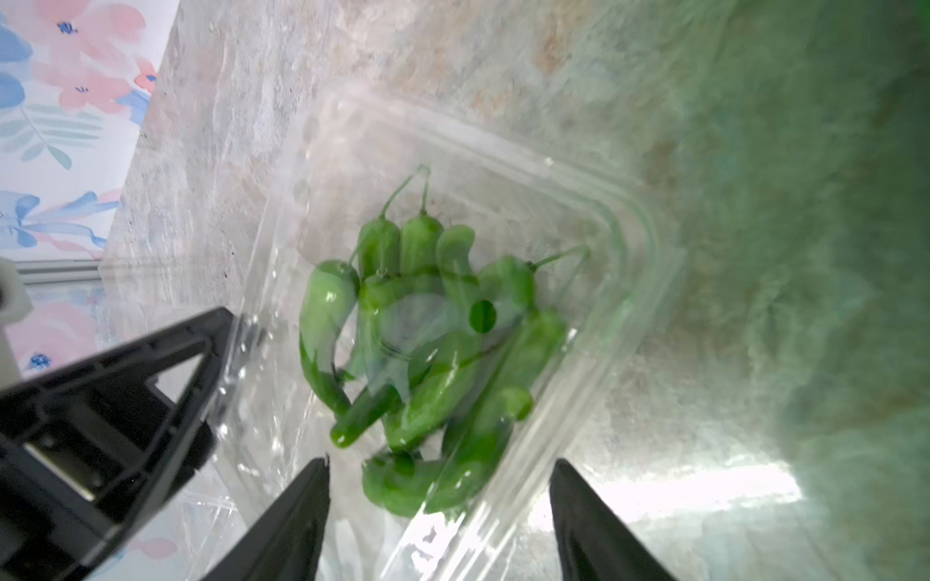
### Using the camera on my hand, how far up or down is the pepper at (331, 295) from where I point?
up 25mm

### Compute the distance along the gripper's forward axis from the finger tips to the pepper at (331, 295).
59mm

### how much to nudge the hand left or right for the pepper at (331, 295)
left 50mm

